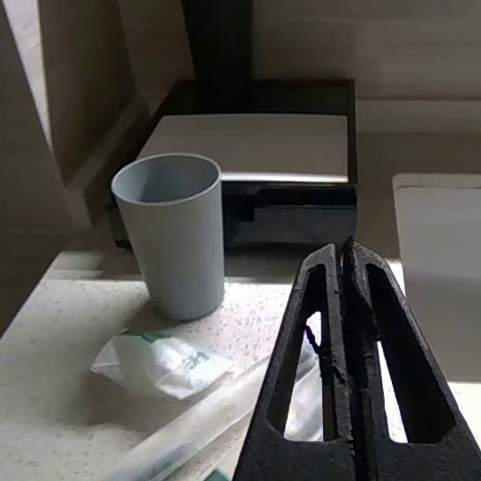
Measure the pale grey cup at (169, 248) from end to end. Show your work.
Physical span ≈ 12.4 cm
Edge pixels: (165, 153), (173, 317)
Span in pixels = √((173 − 165)² + (317 − 153)²) = 164 px
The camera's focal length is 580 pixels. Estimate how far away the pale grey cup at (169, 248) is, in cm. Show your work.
Depth = focal length × physical span / span in pixels = 580 × 12.4 / 164 = 43.9 cm
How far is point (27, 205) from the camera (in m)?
0.54
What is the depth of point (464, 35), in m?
0.65
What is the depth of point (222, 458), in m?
0.35
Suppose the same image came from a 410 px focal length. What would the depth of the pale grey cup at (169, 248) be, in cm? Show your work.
Depth = focal length × physical span / span in pixels = 410 × 12.4 / 164 = 31.0 cm
